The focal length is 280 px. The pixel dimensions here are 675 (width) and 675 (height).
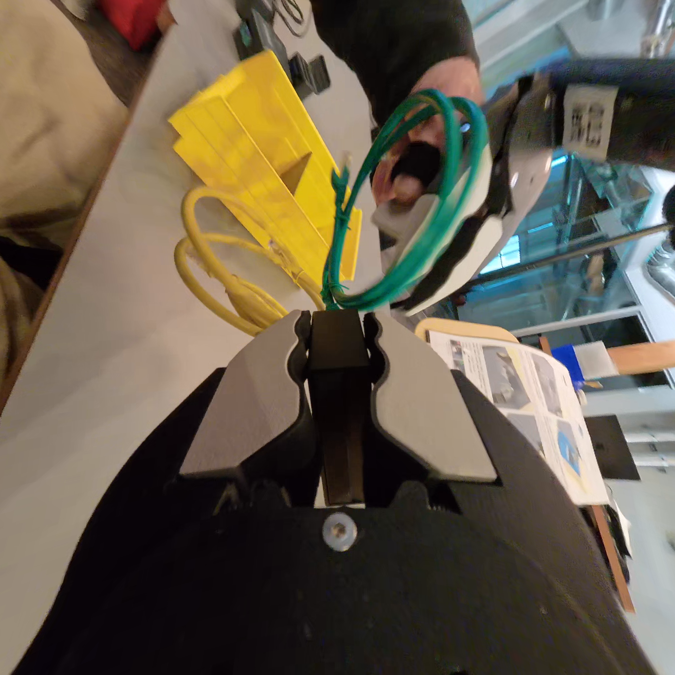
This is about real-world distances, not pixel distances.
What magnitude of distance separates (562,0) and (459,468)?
5.924m

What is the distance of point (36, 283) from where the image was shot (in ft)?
0.963

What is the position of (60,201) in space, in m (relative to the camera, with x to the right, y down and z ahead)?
(-0.284, -0.140, 0.291)

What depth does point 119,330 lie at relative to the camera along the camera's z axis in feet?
0.840

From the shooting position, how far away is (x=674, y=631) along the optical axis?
280.5 centimetres

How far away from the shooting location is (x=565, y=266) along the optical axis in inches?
192.54

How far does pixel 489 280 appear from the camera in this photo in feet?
6.105

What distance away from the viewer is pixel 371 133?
1.426 m

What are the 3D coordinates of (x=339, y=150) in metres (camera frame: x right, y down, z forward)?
(0.005, -0.576, 0.875)

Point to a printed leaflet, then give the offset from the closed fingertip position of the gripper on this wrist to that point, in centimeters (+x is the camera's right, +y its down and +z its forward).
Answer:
[511, 394], offset (32.0, 11.5, 37.8)

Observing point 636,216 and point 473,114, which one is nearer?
point 473,114

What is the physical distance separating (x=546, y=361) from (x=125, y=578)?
0.734 metres

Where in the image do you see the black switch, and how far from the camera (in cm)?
(338,347), 11.3 cm

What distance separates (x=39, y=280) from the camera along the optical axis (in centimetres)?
29.7

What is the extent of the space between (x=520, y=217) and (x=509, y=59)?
5792mm

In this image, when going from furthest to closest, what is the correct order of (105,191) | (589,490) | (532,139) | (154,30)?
(154,30) → (589,490) → (105,191) → (532,139)

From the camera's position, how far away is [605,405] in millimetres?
3185

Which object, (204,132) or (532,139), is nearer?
(532,139)

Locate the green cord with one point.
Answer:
(339, 233)

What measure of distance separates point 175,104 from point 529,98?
1.376 feet
